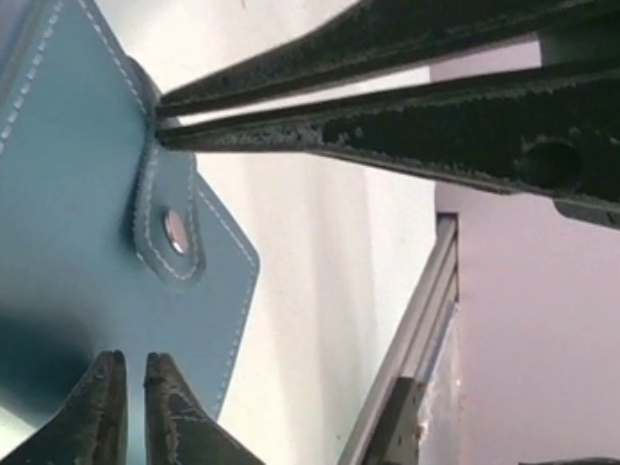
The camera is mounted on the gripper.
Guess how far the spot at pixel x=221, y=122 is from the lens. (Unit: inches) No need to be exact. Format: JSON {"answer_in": 6}
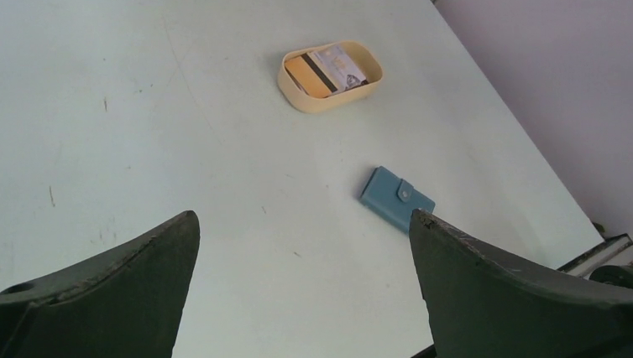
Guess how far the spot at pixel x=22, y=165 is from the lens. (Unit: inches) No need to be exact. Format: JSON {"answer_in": 15}
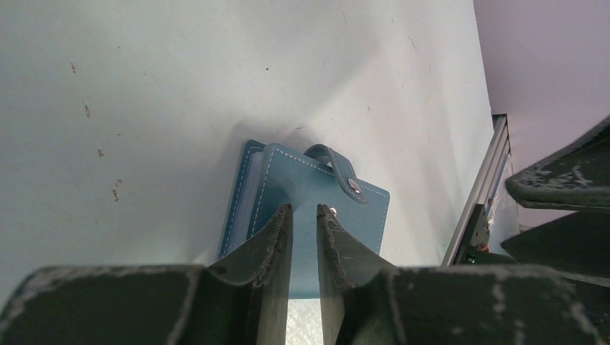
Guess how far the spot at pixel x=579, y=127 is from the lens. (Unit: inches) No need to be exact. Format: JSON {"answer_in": 20}
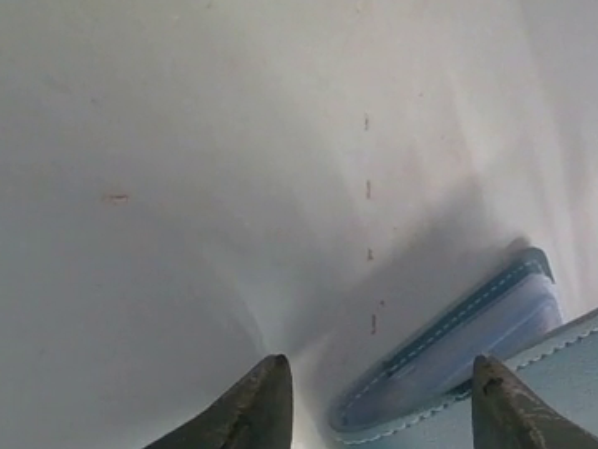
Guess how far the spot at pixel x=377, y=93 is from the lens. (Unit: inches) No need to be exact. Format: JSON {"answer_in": 6}
